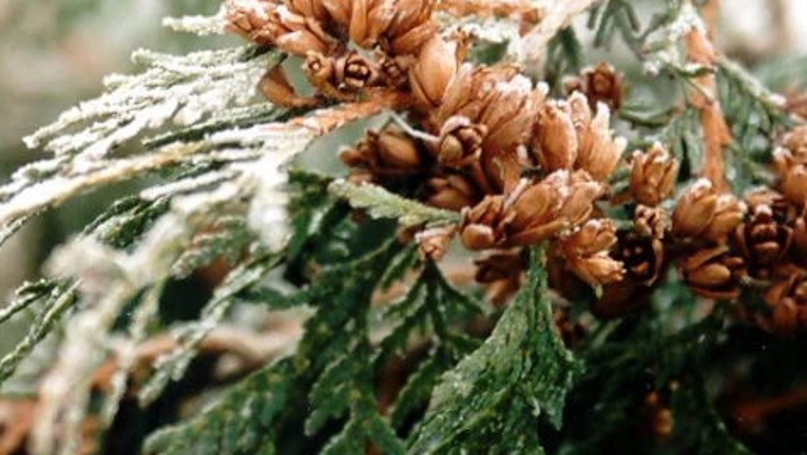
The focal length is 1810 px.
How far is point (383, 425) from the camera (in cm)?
15.6
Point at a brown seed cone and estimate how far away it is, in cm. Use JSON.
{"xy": [530, 212], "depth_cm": 13.8}
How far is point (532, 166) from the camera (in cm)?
14.3
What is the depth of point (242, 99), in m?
0.14
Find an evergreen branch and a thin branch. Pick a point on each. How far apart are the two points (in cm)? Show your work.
Evergreen branch: pixel (390, 205), depth ≈ 14.0 cm
Thin branch: pixel (709, 108), depth ≈ 15.7 cm
Difference in the image plane ≈ 3.0 cm
Depth difference = 15.7 - 14.0 = 1.7 cm
Total distance = sqrt(difference in the image plane^2 + depth difference^2) = sqrt(3.0^2 + 1.7^2) = 3.4 cm
